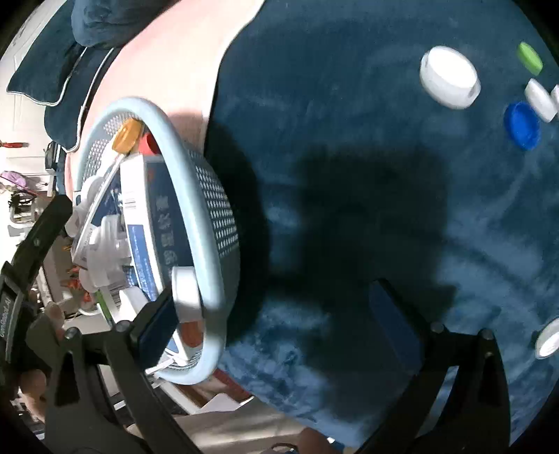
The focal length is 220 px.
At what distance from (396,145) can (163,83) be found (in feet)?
0.881

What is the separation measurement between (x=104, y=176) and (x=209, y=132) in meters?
0.106

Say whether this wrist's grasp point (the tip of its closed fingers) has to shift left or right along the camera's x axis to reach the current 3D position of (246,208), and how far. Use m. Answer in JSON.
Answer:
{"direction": "left", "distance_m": 0.023}

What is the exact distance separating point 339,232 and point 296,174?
1.84 inches

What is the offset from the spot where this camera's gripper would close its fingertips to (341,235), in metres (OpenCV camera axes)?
(0.040, -0.029, 0.000)

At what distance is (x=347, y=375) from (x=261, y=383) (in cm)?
9.4

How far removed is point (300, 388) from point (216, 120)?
253 mm

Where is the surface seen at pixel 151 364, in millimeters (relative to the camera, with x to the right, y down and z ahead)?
(-50, 57, 62)

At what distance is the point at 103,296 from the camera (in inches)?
4.80

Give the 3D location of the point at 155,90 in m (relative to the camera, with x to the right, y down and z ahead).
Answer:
(-0.159, -0.175, 0.212)

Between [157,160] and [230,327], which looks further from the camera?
[230,327]

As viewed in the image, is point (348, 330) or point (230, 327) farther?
point (230, 327)

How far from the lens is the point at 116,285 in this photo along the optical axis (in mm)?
121

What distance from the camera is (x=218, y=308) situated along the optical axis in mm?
101

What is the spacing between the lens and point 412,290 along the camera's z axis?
11.0cm

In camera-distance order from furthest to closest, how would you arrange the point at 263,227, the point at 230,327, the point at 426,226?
the point at 230,327, the point at 263,227, the point at 426,226

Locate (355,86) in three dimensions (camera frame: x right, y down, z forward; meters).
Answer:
(0.053, -0.091, 0.115)

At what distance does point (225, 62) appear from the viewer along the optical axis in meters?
0.161

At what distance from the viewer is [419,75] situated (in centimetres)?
9.2

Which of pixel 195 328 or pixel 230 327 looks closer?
pixel 195 328

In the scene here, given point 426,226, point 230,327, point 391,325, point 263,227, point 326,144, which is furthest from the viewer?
point 230,327

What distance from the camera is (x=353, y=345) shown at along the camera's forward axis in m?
0.130

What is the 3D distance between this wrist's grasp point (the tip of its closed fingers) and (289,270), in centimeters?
2.1

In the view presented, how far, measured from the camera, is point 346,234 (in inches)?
5.03

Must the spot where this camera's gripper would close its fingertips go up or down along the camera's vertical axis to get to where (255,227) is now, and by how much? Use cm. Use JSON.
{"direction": "up", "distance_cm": 3.3}

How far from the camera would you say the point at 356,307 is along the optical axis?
128mm

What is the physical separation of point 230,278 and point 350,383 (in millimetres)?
132
